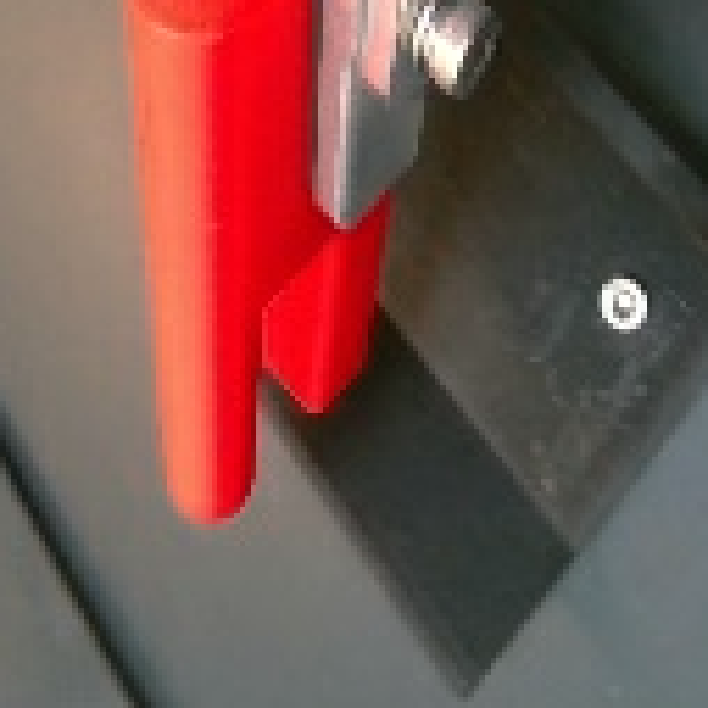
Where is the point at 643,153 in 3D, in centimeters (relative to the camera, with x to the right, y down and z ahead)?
(5.2, -2.7, 16.0)

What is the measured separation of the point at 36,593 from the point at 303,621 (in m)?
0.109

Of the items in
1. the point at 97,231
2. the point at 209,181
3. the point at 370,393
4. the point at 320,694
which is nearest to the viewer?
the point at 209,181

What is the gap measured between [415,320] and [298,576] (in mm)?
78

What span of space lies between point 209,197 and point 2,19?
245 millimetres

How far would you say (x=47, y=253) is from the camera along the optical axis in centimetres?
32.3

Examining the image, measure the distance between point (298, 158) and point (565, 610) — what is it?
0.144 metres

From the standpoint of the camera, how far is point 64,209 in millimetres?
316

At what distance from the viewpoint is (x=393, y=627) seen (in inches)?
10.43

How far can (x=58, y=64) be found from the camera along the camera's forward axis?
0.310 meters

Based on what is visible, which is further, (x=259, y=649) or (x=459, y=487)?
(x=259, y=649)

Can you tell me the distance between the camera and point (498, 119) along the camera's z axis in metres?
0.227

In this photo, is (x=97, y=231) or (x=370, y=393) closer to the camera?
(x=370, y=393)

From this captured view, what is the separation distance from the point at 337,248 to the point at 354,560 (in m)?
0.119

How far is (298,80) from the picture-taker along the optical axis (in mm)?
122

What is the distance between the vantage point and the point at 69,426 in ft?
1.065

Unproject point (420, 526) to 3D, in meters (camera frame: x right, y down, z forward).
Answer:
(0.016, 0.033, 0.226)

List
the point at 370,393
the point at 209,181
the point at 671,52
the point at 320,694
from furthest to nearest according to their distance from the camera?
the point at 320,694, the point at 370,393, the point at 671,52, the point at 209,181

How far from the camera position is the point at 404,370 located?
242 mm

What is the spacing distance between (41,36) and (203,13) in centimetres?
23.6

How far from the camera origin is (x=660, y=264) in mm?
212

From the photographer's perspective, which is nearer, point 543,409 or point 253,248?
point 253,248

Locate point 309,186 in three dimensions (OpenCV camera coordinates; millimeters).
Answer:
(-7, -20, 139)
